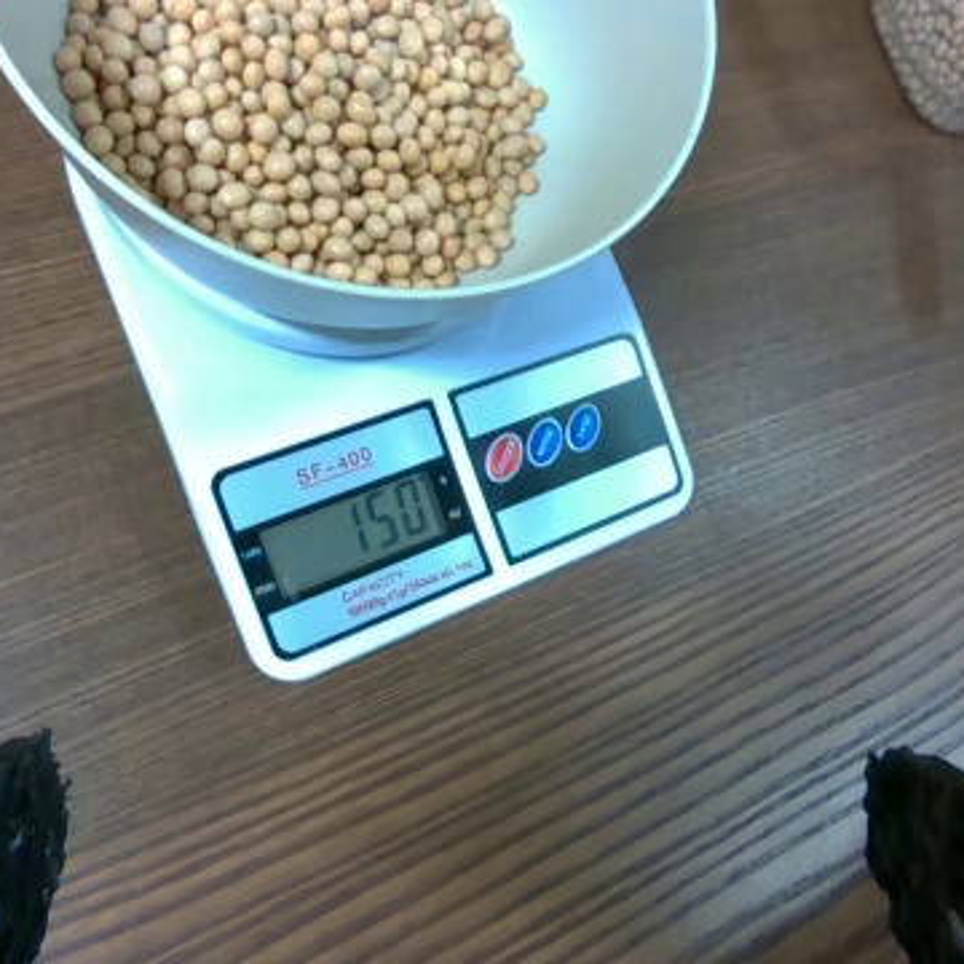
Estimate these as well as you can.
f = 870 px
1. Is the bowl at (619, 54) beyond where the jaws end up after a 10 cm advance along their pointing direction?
Yes
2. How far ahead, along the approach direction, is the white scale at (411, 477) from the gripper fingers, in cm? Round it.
Approximately 16 cm.
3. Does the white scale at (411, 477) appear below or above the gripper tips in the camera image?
The white scale at (411, 477) appears above the gripper tips in the camera image.
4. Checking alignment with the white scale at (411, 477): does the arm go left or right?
Going by the photo, left.
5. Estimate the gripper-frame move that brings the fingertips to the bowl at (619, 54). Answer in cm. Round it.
Measured from the fingertips in the end effector's frame, the bowl at (619, 54) lies 4 cm to the right, 7 cm up and 20 cm forward.
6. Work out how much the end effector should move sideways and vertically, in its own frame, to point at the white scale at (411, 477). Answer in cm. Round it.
It's 2 cm to the left and 4 cm down in the gripper's frame.
